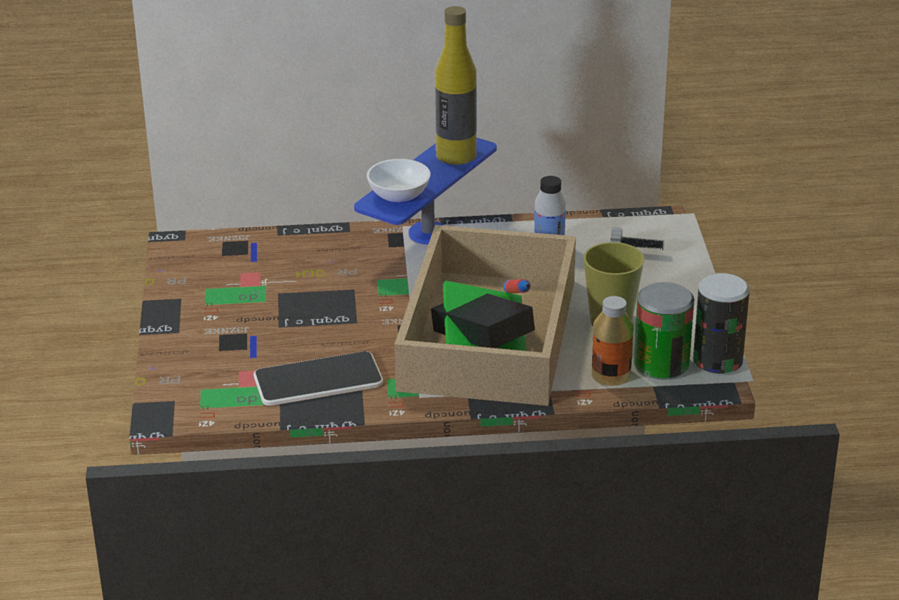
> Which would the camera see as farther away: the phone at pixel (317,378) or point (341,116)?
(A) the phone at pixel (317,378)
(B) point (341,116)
(B) point (341,116)
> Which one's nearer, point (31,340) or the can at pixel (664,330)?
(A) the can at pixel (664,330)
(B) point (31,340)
(A) the can at pixel (664,330)
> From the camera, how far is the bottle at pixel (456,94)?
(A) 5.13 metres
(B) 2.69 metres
(B) 2.69 metres
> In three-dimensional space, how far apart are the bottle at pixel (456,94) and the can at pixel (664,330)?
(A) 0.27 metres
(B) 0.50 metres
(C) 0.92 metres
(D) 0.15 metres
(B) 0.50 metres
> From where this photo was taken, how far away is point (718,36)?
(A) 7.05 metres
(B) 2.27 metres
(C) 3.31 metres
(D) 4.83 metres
(D) 4.83 metres
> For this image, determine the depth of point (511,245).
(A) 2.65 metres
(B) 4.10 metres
(A) 2.65 metres
